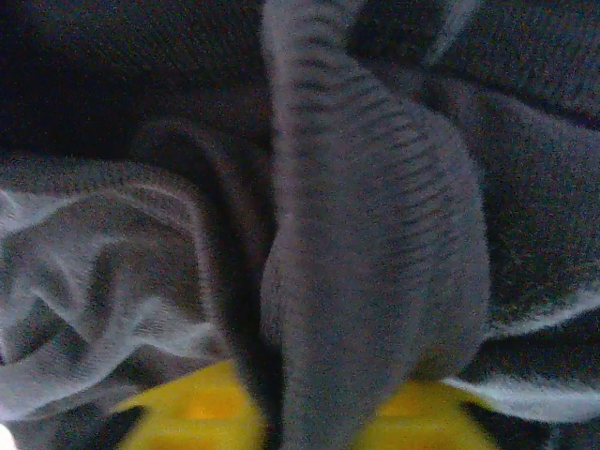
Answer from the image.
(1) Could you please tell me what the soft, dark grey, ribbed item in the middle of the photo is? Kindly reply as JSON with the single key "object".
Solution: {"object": "fabric"}
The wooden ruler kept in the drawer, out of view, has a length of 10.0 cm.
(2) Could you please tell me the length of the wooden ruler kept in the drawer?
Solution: 10.0 cm
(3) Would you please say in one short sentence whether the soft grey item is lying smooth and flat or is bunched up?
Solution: It is bunched up in folds.
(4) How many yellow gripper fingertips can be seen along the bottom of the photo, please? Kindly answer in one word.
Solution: Two
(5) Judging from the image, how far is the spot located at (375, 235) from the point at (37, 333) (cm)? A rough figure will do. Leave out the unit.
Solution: 12
